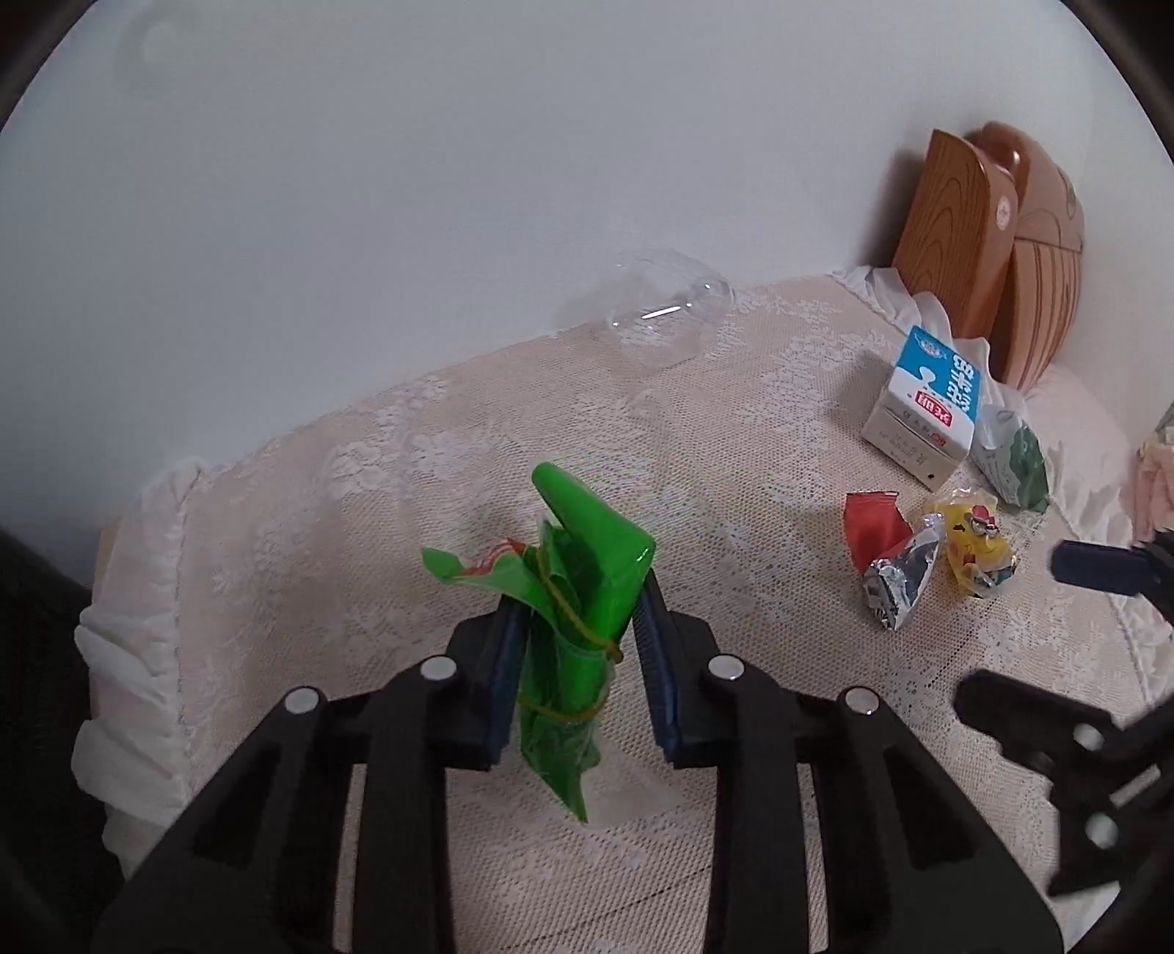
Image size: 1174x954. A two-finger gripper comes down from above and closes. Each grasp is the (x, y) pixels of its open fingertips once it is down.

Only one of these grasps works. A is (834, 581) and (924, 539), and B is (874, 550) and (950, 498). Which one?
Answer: A

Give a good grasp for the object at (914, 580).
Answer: [[803, 510], [943, 598]]

